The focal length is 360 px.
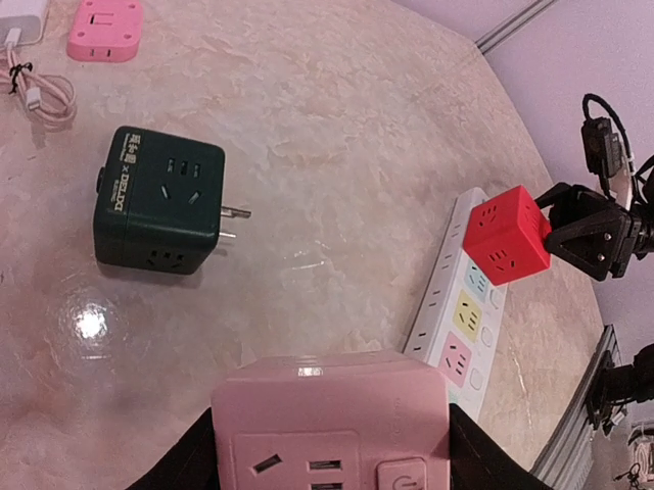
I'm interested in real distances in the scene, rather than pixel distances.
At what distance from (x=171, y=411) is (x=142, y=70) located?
229 millimetres

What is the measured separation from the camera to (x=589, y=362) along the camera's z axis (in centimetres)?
49.6

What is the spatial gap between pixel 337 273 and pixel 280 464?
0.603ft

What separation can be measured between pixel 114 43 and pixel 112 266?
0.16 m

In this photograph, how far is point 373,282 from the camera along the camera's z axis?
0.891ft

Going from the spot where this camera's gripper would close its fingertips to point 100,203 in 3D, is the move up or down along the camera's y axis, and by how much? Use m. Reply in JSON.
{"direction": "up", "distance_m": 0.068}

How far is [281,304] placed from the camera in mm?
223

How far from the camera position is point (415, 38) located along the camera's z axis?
0.50 m

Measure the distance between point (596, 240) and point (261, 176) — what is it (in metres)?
0.29

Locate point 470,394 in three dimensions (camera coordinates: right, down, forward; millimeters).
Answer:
(110, 115, 247)

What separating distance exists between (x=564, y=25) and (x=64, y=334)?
0.97 metres

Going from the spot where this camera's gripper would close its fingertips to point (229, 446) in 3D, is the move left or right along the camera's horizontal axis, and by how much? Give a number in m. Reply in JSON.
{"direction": "left", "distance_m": 0.025}

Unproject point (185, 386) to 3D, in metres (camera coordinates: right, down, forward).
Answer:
(-0.076, 0.075, 0.173)

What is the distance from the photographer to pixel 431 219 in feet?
1.12

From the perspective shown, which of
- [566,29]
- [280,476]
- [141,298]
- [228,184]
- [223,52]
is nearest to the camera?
[280,476]

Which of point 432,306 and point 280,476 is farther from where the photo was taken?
point 432,306

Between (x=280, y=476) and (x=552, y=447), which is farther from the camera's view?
(x=552, y=447)

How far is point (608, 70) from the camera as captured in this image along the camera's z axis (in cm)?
54.2

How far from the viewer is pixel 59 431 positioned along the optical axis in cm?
12.7

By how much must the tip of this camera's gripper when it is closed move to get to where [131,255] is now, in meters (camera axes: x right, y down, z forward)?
(-0.096, -0.046, 0.062)

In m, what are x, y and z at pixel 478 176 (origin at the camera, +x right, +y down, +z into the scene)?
(0.196, -0.090, 0.436)

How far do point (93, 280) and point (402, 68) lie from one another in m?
0.43

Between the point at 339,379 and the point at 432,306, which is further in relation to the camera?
the point at 432,306

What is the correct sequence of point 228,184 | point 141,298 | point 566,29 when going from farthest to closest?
point 566,29 → point 228,184 → point 141,298

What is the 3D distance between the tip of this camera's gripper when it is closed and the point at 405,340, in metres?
0.19

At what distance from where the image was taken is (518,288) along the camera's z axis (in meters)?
0.40

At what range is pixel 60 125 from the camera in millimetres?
175
